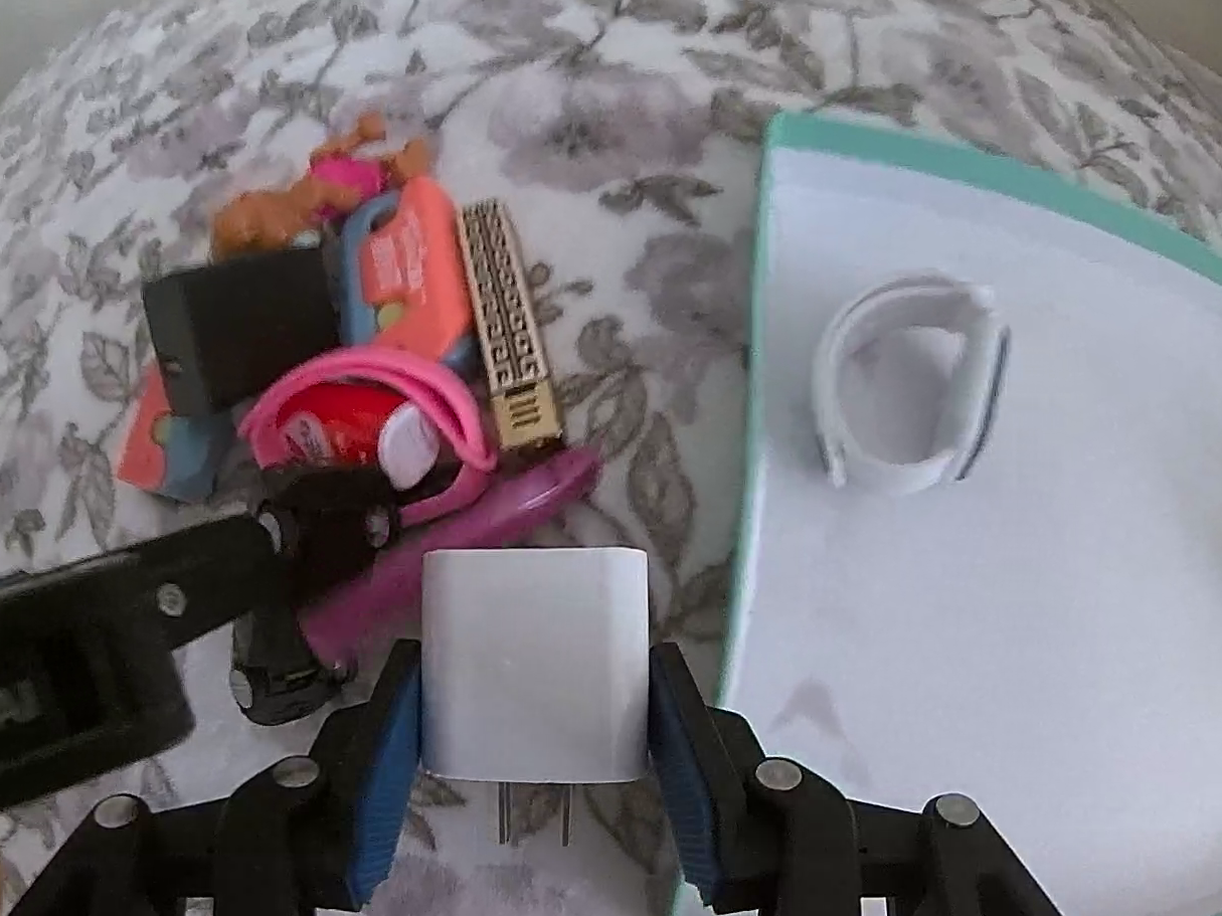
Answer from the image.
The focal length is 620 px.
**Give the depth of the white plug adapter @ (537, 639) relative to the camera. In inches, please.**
4 in.

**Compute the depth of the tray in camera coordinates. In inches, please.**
5 in.

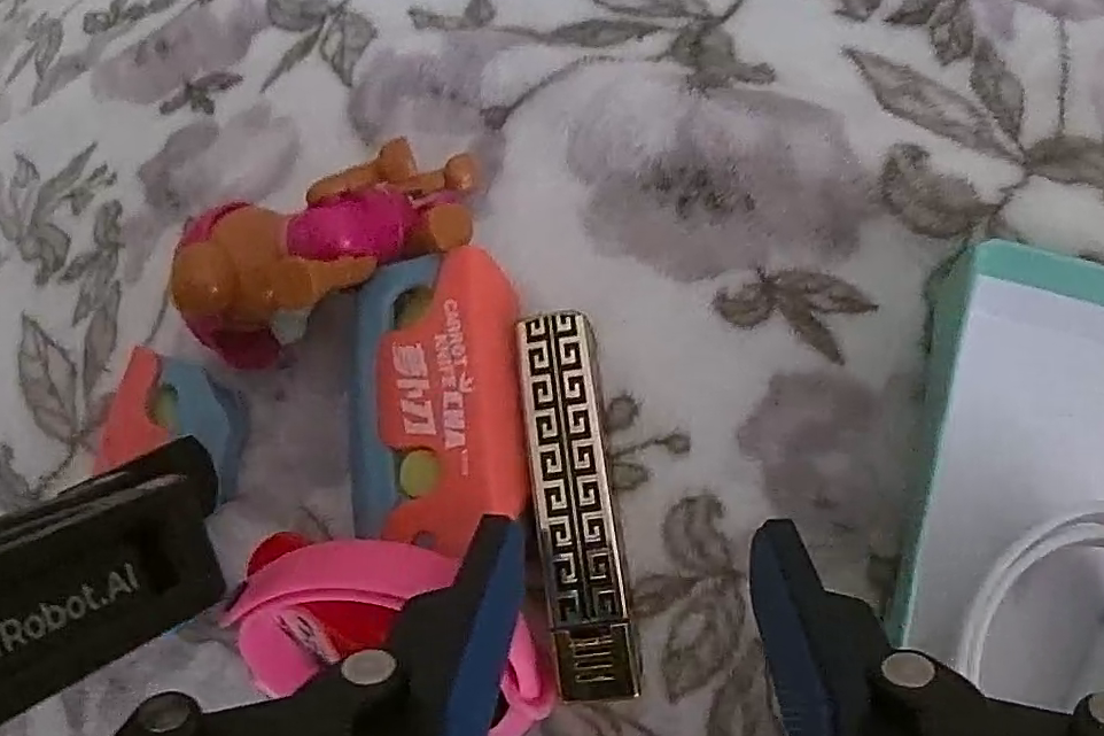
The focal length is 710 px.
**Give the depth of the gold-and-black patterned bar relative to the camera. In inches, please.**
5 in.

